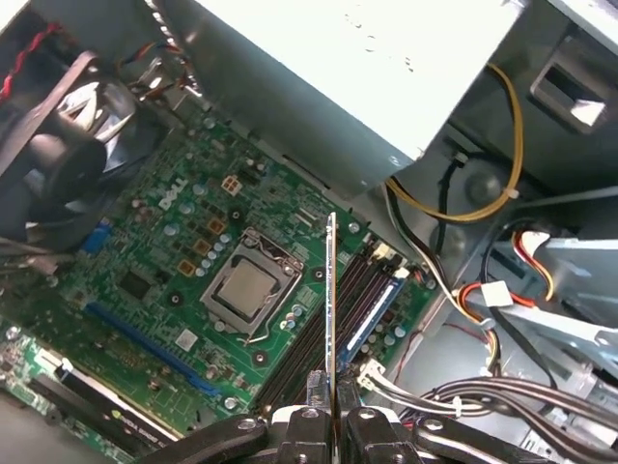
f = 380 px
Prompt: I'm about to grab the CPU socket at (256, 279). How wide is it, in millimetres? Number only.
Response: 49

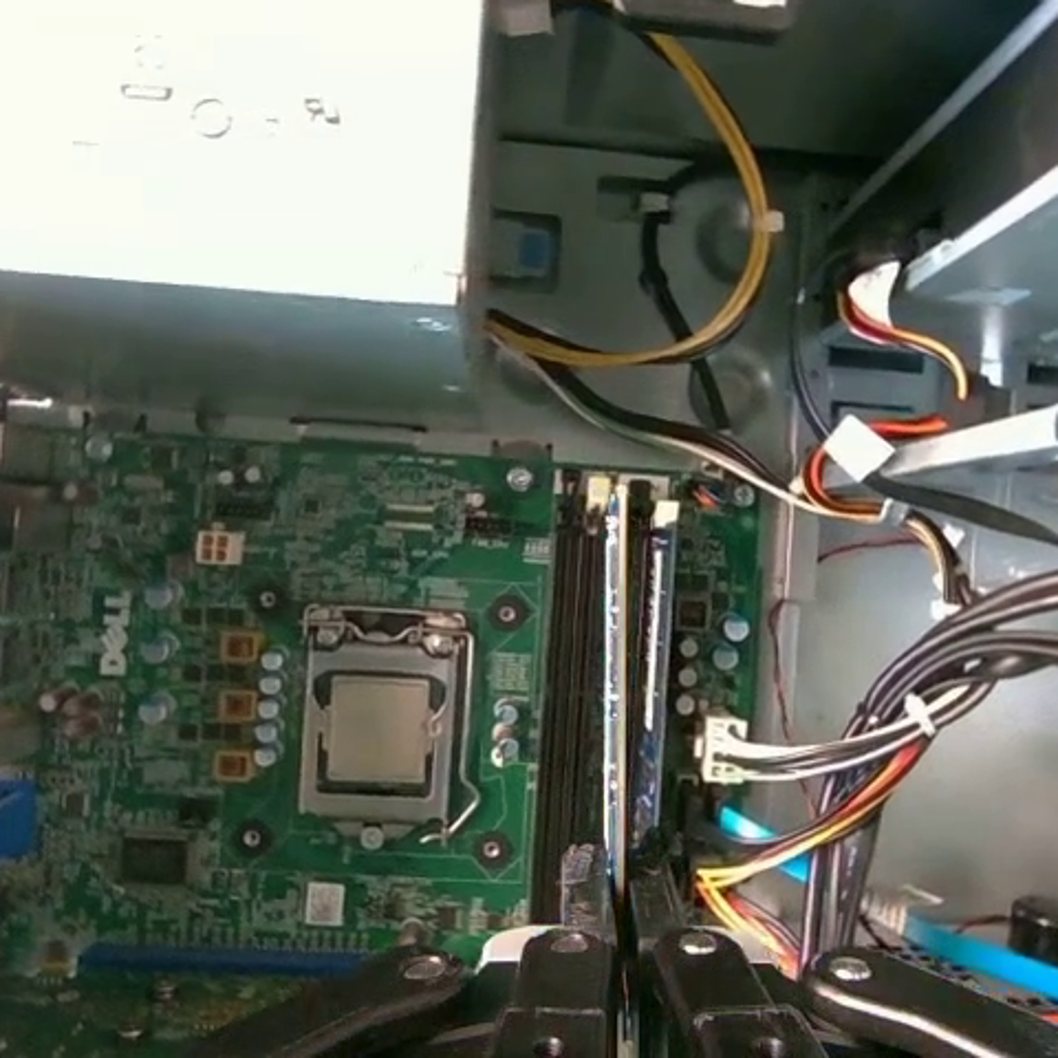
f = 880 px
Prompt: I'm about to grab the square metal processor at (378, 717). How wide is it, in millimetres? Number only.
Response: 31

